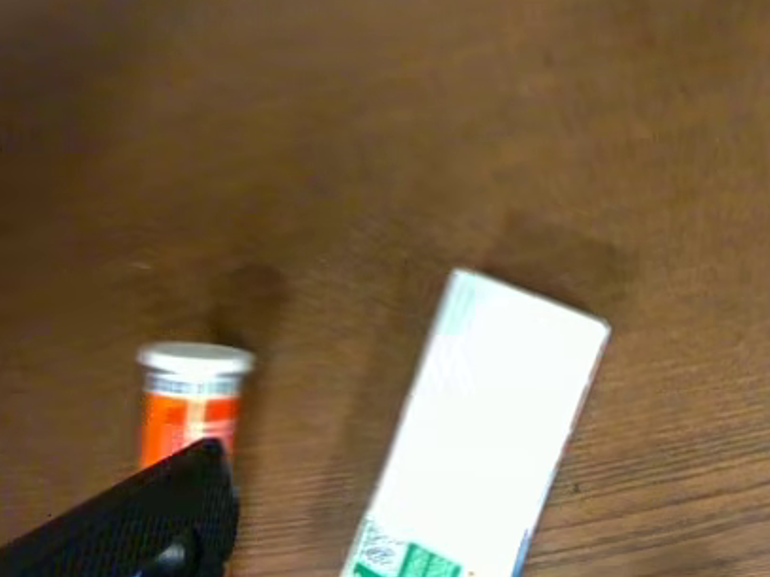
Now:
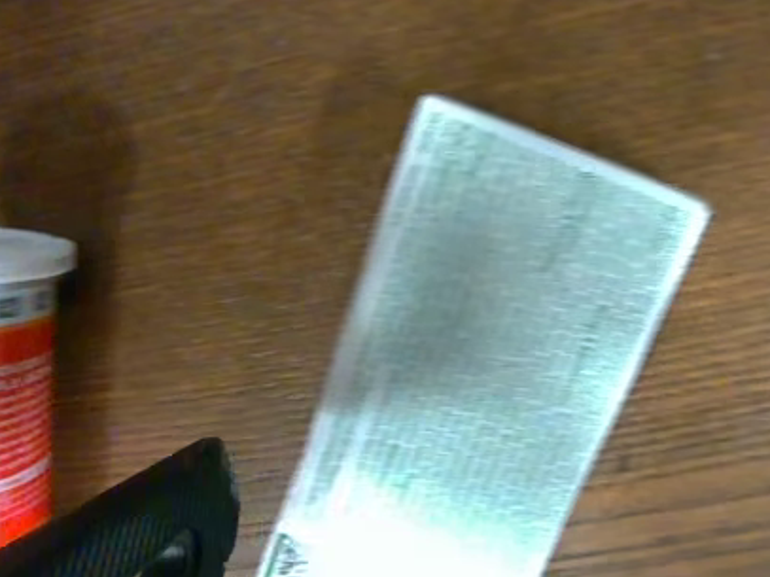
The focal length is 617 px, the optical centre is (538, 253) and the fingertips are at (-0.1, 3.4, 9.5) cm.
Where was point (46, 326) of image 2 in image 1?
[233, 403]
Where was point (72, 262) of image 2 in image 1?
[251, 364]
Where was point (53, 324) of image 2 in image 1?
[237, 402]
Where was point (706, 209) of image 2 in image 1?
[615, 327]
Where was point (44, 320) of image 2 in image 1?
[232, 399]
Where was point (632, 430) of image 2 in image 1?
[580, 465]
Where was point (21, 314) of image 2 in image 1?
[218, 393]
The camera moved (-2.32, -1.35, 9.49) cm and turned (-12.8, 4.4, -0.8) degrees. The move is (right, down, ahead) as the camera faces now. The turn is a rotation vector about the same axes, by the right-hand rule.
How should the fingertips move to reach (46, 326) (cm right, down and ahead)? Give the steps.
Match in image 1: (233, 403)
Lens distortion: small
Without the rotation = (233, 403) rotated by (12.8, -4.4, 0.8) degrees = (180, 261)
Disparity in x = 180 - 46 = 134 px
Pixels from centre = 180 - 538 = -358 px
Depth = (focal length * move right - pixels from centre * move ahead) / disparity = (617 * (-2.32) - (-358) * 9.49) / 134 = (-1431.44 - (-3397.42)) / 134 = 1965.98 / 134 = 14.7 cm
Right of the camera ~ -11.9 cm
Down from the camera ~ 1.8 cm
Offset = (right, down, depth) - fingertips = (-11.9, 1.8, 14.7) - (-0.1, 3.4, 9.5) = (-11.8, -1.6, 5.2) cm
If I closed now, would that point be between the fingertips? no
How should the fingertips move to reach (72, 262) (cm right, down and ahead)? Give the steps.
Match in image 1: (251, 364)
Lens distortion: small
Without the rotation = (251, 364) rotated by (12.8, -4.4, 0.8) degrees = (195, 222)
Disparity in x = 195 - 72 = 123 px
Pixels from centre = 195 - 538 = -343 px
Depth = (focal length * move right - pixels from centre * move ahead) / disparity = (617 * (-2.32) - (-343) * 9.49) / 123 = (-1431.44 - (-3255.07)) / 123 = 1823.63 / 123 = 14.8 cm
Right of the camera = (x - centre x) * depth / focal length = (72 - 538) * 14.8 / 617 = -11.2 cm
Down from the camera = (y - centre y) * depth / focal length = (262 - 253) * 14.8 / 617 = 0.2 cm
Offset = (right, down, depth) - fingertips = (-11.2, 0.2, 14.8) - (-0.1, 3.4, 9.5) = (-11.1, -3.2, 5.3) cm
If I closed now, would that point be between the fingertips? no
